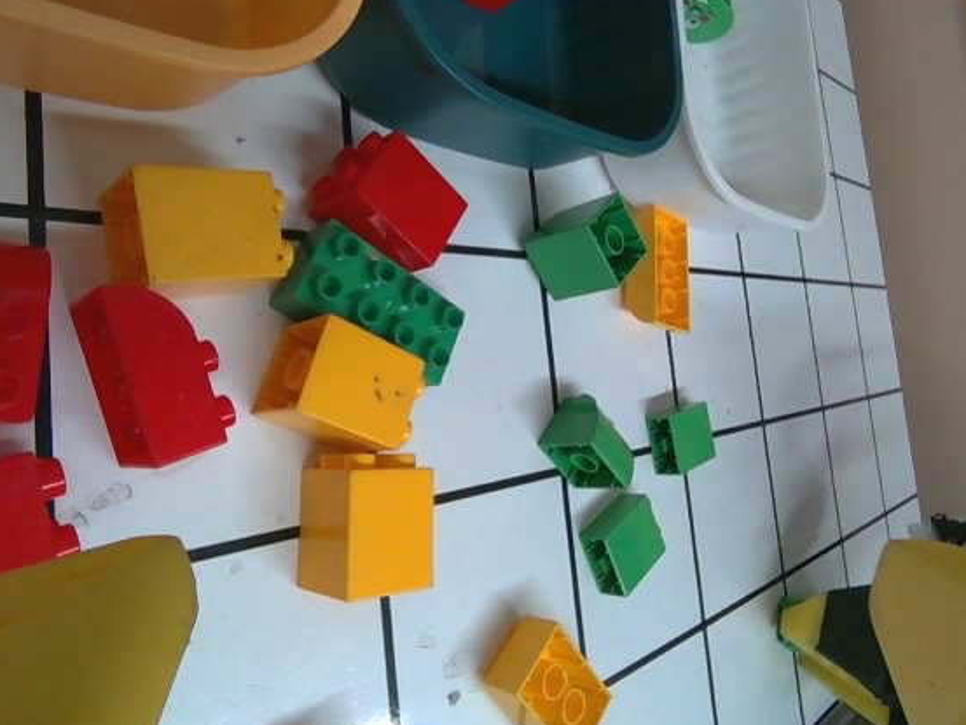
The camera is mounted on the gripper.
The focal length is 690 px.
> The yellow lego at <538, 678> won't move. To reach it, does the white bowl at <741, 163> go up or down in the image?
Down.
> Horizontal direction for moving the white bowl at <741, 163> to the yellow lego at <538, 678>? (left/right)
Left.
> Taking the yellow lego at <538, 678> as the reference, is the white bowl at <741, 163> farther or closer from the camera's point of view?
Farther.
